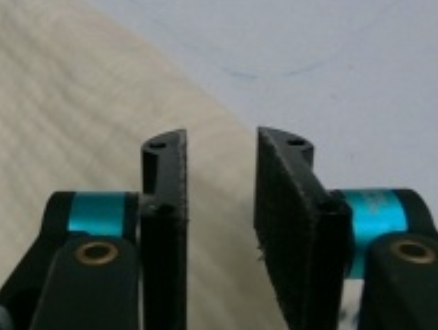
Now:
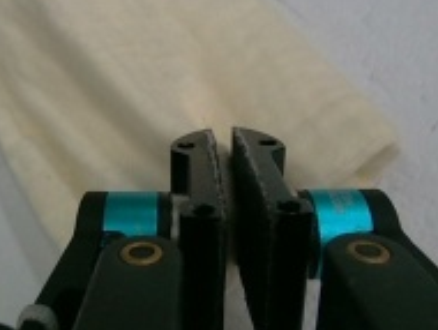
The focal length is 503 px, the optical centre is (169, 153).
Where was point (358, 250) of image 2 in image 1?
on the gripper
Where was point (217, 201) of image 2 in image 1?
on the gripper
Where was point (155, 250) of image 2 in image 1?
on the gripper
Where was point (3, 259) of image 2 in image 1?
out of view
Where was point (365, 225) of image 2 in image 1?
on the gripper
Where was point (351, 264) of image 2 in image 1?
on the gripper
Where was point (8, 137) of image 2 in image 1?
out of view
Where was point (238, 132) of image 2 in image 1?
on the gripper
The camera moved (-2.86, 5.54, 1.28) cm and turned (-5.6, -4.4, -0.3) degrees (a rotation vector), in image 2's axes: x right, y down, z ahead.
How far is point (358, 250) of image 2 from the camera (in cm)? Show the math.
Match in image 1: it moves with the camera, so can't triangulate
Depth ~ 7.0 cm
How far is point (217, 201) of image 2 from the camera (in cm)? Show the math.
Match in image 1: it moves with the camera, so can't triangulate
Depth ~ 8.0 cm
